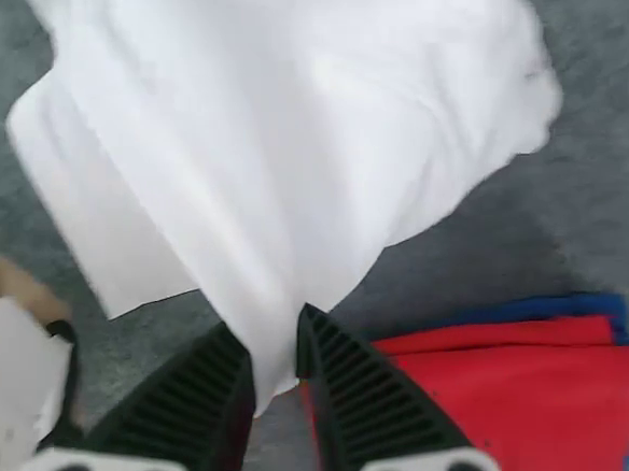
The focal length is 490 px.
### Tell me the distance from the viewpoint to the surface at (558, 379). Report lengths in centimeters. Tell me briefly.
Measured from the camera, the surface at (558, 379) is 26.1 centimeters away.

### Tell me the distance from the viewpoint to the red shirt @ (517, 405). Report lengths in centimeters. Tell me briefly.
Measured from the camera, the red shirt @ (517, 405) is 26.2 centimeters away.

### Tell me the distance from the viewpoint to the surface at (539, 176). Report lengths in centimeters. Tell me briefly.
Measured from the camera, the surface at (539, 176) is 27.0 centimeters away.

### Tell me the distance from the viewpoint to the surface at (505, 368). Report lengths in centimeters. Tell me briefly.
Measured from the camera, the surface at (505, 368) is 25.5 centimeters away.

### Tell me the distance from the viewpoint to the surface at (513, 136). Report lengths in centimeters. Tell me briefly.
Measured from the camera, the surface at (513, 136) is 23.3 centimeters away.

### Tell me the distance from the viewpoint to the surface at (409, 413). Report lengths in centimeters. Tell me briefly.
Measured from the camera, the surface at (409, 413) is 9.0 centimeters away.

